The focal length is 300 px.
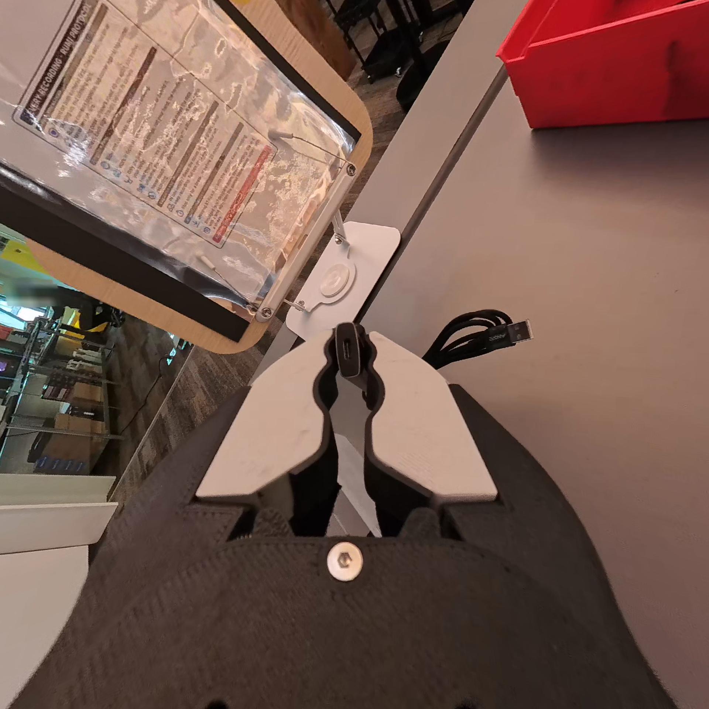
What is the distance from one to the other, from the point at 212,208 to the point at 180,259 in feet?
0.212

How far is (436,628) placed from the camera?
0.043 metres

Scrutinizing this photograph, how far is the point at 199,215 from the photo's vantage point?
1.035ft

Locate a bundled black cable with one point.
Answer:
(469,335)

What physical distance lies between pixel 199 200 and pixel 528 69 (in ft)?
1.200

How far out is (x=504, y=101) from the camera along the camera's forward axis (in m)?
0.417

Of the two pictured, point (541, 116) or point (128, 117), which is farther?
point (541, 116)

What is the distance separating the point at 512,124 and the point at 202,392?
2425mm

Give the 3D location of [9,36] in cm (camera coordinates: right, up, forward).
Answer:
(-27.2, 25.0, 23.4)

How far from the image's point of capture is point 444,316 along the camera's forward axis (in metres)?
0.364

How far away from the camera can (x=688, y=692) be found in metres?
0.177

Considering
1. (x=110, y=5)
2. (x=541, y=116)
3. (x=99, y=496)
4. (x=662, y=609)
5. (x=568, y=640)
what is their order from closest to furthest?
(x=568, y=640)
(x=662, y=609)
(x=110, y=5)
(x=541, y=116)
(x=99, y=496)

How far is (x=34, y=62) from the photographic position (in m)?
0.243

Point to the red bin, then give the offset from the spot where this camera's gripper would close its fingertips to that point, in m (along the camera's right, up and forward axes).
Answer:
(606, 77), offset (0.233, 0.246, 0.130)

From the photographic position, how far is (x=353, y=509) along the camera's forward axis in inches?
13.80

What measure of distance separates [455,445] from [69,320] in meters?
6.710

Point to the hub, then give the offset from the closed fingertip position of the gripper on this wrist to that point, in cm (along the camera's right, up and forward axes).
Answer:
(348, 352), offset (-0.2, -0.9, -2.7)

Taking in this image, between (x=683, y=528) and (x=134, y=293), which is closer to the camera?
(x=683, y=528)

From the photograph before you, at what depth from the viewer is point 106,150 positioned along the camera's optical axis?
0.275 metres

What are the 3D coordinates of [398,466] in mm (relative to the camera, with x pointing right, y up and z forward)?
(10, -26, 69)
